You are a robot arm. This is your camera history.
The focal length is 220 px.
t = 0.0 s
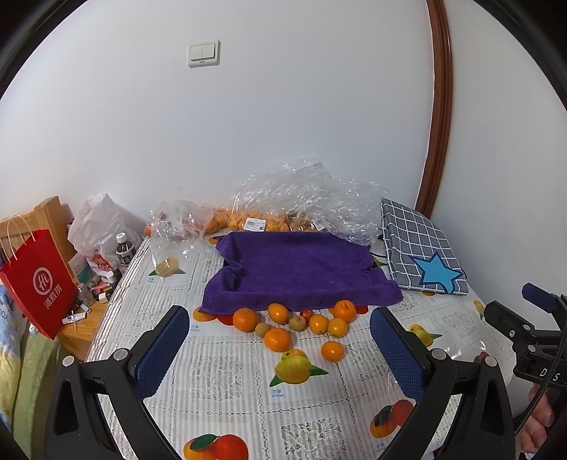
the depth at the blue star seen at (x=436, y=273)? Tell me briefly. About 0.450 meters.
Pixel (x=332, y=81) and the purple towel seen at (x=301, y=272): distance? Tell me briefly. ~0.559 meters
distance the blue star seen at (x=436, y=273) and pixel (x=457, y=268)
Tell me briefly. Looks like 0.096 meters.
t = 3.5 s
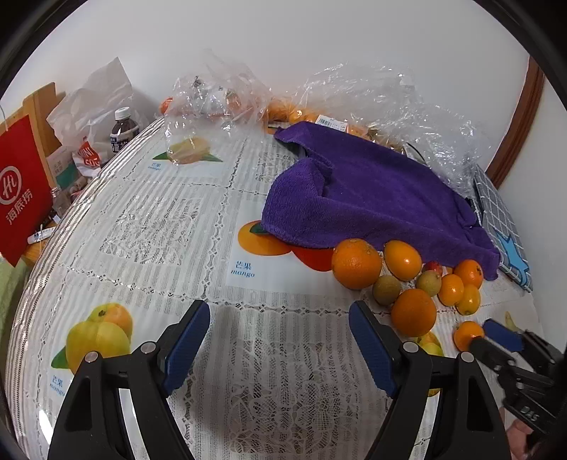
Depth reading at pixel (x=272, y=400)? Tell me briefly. I'd say 0.102 meters.
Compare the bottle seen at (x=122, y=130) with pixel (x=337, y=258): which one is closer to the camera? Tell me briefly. Pixel (x=337, y=258) is closest.
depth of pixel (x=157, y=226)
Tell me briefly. Its depth is about 0.165 meters.
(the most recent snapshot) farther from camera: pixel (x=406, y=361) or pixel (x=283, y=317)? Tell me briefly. The farther one is pixel (x=283, y=317).
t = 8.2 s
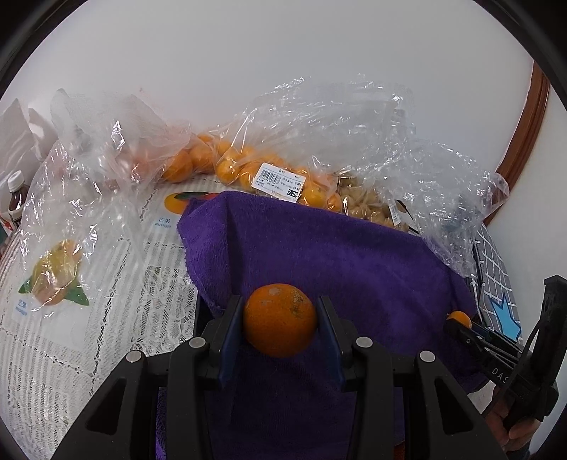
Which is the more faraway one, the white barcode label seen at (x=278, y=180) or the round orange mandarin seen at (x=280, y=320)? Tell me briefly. The white barcode label lies farther out.
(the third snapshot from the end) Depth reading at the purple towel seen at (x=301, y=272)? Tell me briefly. Maybe 0.473 meters.
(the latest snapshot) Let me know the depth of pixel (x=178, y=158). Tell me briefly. The depth is 0.220 meters.
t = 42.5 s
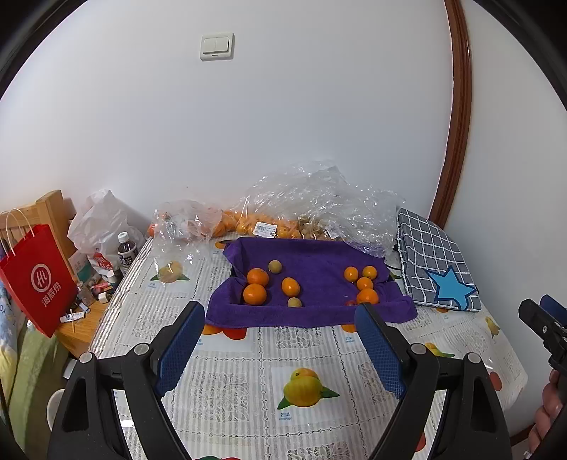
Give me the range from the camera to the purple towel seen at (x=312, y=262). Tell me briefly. Looks like 0.500 meters.
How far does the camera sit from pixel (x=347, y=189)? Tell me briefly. The depth is 0.518 meters.
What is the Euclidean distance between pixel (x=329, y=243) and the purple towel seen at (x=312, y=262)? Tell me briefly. Just about 0.063 meters.
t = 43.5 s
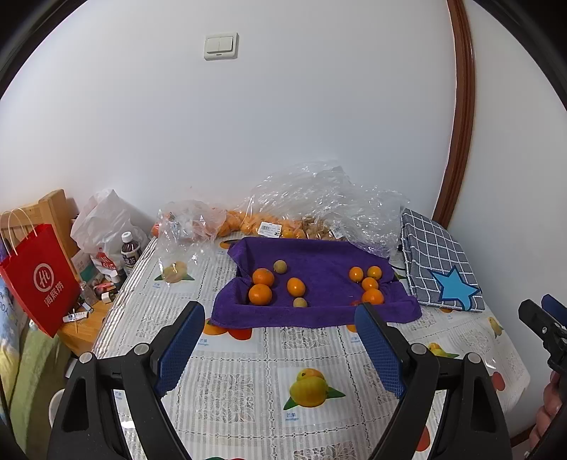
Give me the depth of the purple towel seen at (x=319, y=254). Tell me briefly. It's about 0.515 meters away.
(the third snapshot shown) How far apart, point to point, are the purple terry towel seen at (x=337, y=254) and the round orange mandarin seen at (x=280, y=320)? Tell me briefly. I'd say 0.142 meters.
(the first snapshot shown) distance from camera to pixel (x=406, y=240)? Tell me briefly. Around 0.545 meters.
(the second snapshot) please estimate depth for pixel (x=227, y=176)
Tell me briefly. The camera is 0.226 meters from pixel (x=227, y=176).
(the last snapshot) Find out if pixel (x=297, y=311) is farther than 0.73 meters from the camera no
